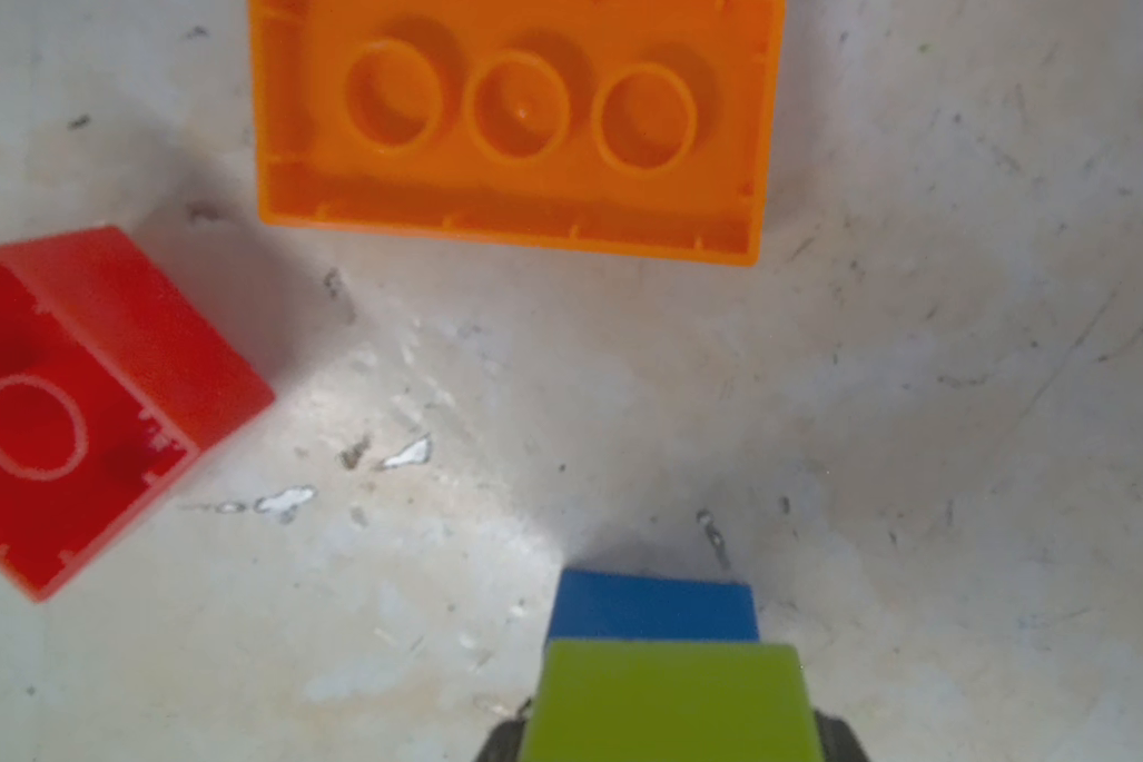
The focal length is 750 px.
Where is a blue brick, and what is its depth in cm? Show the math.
Pixel: (650, 606)
Opposite edges: (553, 604), (754, 606)
Size in pixels = √((754 - 553)² + (606 - 604)²) = 201 px
Real size ≈ 3.1 cm
Distance = focal length × real size / size in pixels = 750 × 3.1 / 201 = 11.6 cm
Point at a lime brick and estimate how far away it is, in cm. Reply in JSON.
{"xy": [667, 718], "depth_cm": 7.5}
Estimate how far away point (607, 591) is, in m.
0.118
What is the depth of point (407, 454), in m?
0.117
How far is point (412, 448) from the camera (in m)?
0.117
